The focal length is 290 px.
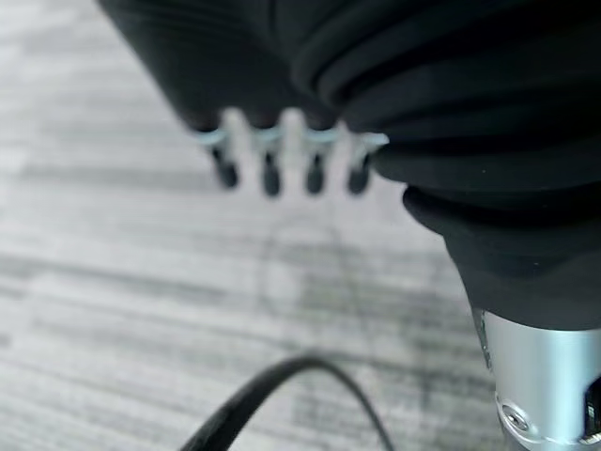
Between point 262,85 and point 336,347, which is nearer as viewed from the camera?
point 262,85

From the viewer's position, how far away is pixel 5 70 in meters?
0.586

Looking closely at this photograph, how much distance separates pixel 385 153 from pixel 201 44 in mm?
56

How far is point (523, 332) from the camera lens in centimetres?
9.2

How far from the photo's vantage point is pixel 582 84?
4.9 cm

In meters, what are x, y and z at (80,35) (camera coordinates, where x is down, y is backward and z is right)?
(-0.400, -0.562, -0.437)

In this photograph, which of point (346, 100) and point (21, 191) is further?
point (21, 191)

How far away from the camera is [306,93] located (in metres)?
0.086

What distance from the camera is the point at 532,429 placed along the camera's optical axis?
11.0 cm

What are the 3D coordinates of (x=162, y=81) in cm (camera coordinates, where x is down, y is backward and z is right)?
(-4.9, -8.9, -4.3)

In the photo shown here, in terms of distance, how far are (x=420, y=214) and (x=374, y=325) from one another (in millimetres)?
243

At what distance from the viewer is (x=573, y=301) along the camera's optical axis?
78 mm

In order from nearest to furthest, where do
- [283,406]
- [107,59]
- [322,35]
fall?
[322,35]
[283,406]
[107,59]

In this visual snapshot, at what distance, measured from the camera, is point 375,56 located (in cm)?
6.1

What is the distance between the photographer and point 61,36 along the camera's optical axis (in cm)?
57.5

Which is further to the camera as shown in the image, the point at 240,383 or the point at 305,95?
the point at 240,383

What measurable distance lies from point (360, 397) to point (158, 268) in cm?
28.6

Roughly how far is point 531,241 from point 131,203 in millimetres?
466

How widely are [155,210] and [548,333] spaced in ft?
1.416

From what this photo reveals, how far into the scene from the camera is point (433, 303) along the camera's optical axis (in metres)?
0.304

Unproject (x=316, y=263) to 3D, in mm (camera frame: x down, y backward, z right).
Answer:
(24, -341, 12)

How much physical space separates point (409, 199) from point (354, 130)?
0.092 feet

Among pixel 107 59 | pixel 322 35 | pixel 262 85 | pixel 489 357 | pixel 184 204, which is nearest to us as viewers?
pixel 322 35
